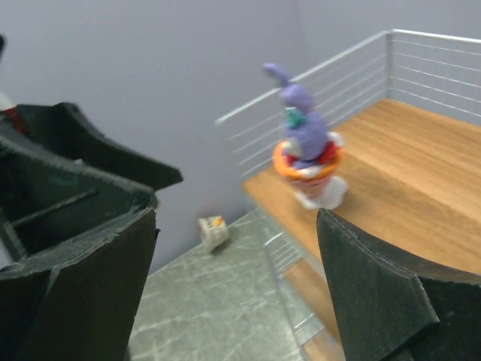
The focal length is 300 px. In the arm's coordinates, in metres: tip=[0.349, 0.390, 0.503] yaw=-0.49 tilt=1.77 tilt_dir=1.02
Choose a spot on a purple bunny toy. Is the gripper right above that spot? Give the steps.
Purple bunny toy: pixel (308, 137)
Going straight down, the gripper lands at: (266, 288)
Offset right in the picture ≈ 0.046 m
Offset up in the picture ≈ 0.056 m
Picture right, in the arm's axes = (cos(yaw), sin(yaw)) = (cos(-0.49), sin(-0.49)) = (0.882, -0.471)
Picture up, in the arm's axes = (-sin(yaw), cos(yaw)) = (0.471, 0.882)
Move = offset right × picture right + offset up × picture up = 0.046 × (0.882, -0.471) + 0.056 × (0.471, 0.882) = (0.067, 0.028) m
Goal = tip + move = (0.349, 0.390) + (0.067, 0.028) = (0.416, 0.418) m
Length of the move = √(0.067² + 0.028²) = 0.073 m
Lined up (within 0.02 m)? 0.073 ≥ 0.02, so no
